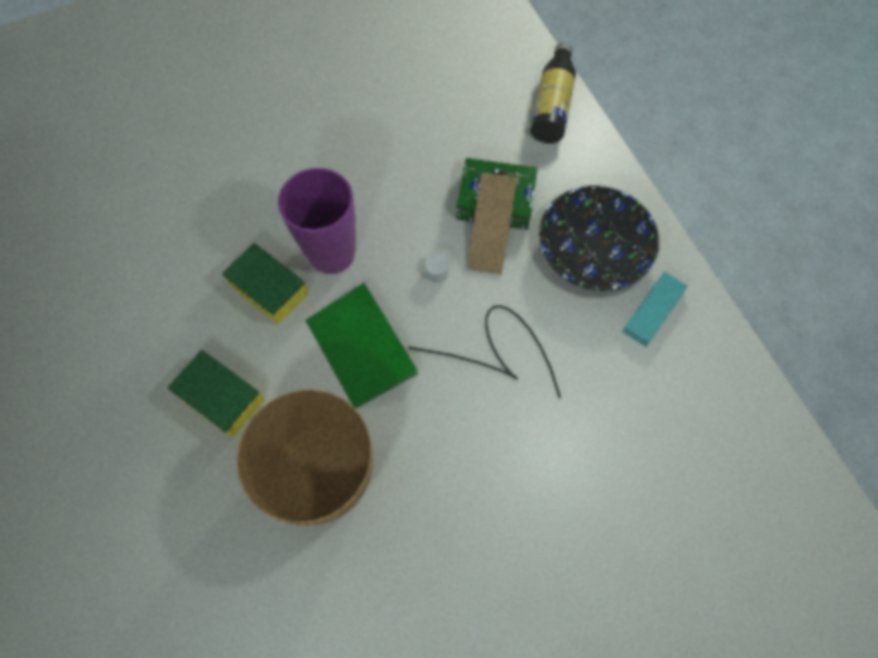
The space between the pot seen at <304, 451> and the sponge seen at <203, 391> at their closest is 2.1 inches.
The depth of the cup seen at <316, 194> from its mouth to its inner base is 5.5 inches.
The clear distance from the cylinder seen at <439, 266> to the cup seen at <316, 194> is 4.0 inches.
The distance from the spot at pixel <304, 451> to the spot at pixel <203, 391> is 6.1 inches.
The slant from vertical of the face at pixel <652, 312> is 90°.
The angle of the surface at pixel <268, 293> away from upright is 90°.
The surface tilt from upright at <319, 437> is 89°.
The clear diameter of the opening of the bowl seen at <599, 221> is 6.3 inches.
